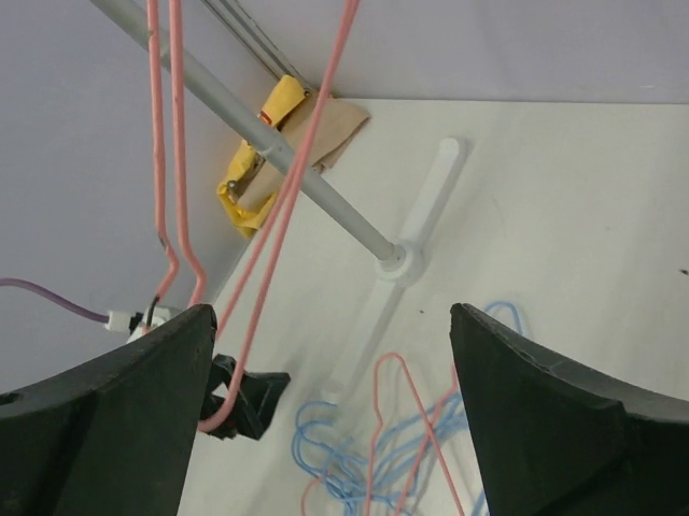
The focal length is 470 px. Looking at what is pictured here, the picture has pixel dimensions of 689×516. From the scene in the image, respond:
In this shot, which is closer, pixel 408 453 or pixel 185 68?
pixel 185 68

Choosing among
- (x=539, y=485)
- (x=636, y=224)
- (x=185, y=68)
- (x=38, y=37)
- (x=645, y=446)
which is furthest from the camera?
(x=38, y=37)

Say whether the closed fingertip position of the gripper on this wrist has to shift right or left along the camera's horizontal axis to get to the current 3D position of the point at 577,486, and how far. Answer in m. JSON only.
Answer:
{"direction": "right", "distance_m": 0.040}

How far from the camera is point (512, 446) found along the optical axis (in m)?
0.10

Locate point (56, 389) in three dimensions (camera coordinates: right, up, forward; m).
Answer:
(-0.050, -0.023, 0.079)

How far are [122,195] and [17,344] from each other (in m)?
0.27

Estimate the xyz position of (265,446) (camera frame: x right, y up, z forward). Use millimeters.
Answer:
(-101, -240, 586)

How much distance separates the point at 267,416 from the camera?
48.7 centimetres

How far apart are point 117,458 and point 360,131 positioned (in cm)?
73.6

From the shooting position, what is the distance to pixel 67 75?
627 mm

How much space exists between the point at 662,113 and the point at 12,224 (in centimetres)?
81.2

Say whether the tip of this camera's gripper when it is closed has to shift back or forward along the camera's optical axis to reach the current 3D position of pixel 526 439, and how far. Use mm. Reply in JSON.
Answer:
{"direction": "back", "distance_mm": 59}

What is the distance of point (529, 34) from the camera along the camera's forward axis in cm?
51.1

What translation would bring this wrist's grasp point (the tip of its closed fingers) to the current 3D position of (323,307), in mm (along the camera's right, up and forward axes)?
(-25, -51, 490)

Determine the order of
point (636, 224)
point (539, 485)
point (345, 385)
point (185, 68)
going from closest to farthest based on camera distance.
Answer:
point (539, 485) → point (185, 68) → point (636, 224) → point (345, 385)

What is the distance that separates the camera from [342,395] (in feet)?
1.80

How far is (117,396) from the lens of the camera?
8.3 centimetres

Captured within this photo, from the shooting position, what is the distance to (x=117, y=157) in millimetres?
700

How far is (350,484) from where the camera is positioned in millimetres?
500

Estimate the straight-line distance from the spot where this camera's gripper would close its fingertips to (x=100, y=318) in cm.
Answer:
35.0

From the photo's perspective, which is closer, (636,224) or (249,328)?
(636,224)

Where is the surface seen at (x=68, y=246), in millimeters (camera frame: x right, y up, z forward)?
(-413, 17, 683)

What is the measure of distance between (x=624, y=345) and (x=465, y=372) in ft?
1.18

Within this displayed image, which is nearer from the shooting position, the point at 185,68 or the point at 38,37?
the point at 185,68

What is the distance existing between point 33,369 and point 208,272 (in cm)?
31.0

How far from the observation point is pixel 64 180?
65.8cm

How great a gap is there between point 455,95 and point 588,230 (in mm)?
293
